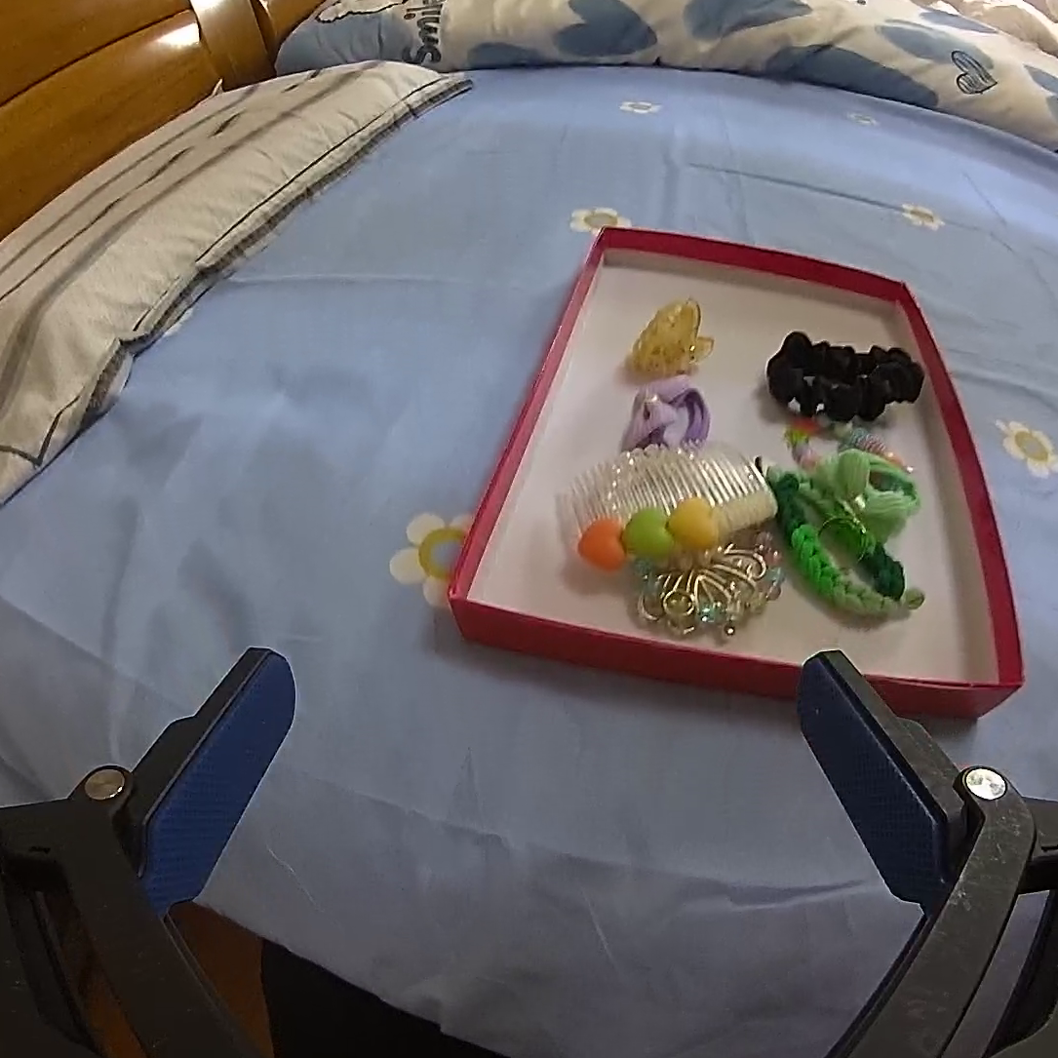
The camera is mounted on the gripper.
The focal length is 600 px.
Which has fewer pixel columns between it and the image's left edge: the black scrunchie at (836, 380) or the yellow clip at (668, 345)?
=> the yellow clip
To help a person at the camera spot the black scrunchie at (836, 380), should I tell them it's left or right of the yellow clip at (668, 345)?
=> right
